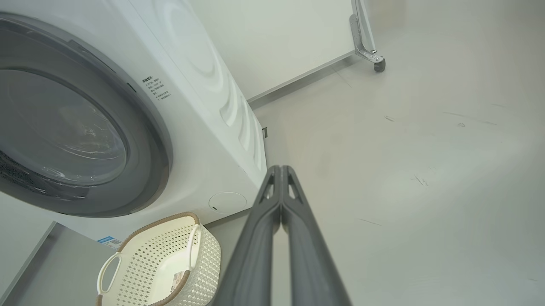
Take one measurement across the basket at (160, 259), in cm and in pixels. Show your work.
Physical span ≈ 31.3 cm
Opposite edges: (108, 259), (220, 259)
Span in the image = 220 − 108 = 112 px
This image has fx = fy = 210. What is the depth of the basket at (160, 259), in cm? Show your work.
Distance from the camera = focal length × physical span / span in the image = 210 × 31.3 / 112 = 58.7 cm
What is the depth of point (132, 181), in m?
0.489
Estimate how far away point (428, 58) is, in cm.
85.4
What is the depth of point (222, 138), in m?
0.487
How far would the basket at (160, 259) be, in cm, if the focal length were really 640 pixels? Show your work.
Distance from the camera = focal length × physical span / span in the image = 640 × 31.3 / 112 = 178.9 cm
